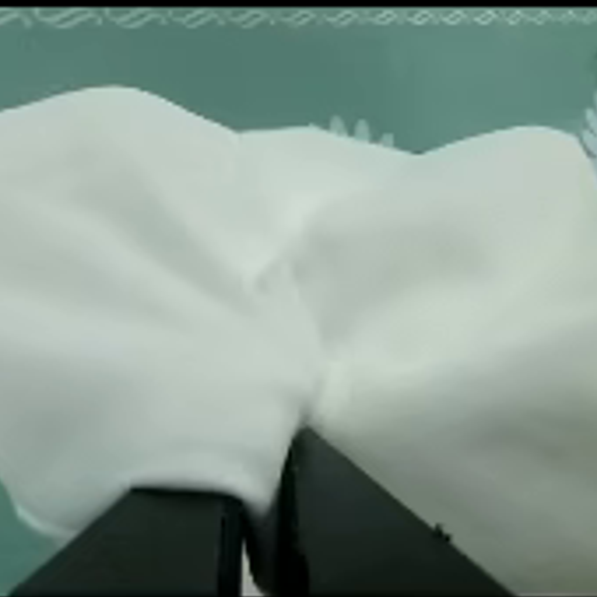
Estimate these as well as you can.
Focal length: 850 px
| greater camera distance (point (22, 47), point (489, 33)) | Point (489, 33). |
| point (293, 96) depth estimate | 45cm. |
| point (342, 128) camera distance | 47cm. |
